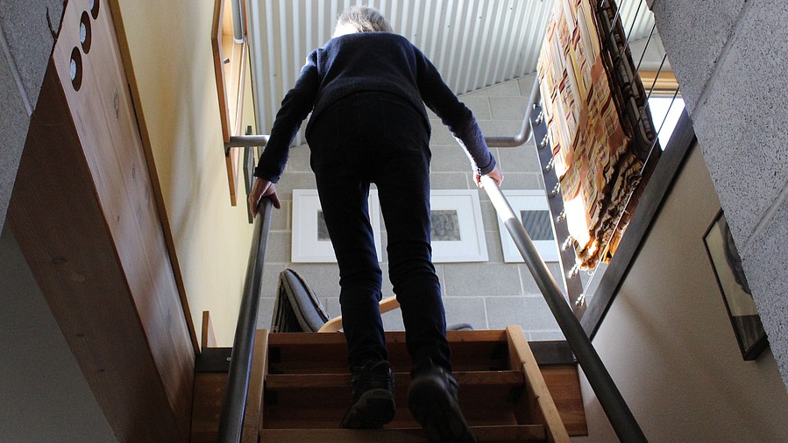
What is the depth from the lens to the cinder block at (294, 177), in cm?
528.5
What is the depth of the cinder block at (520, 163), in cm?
543.2
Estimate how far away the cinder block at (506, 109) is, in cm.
566.4
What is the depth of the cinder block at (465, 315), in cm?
469.5
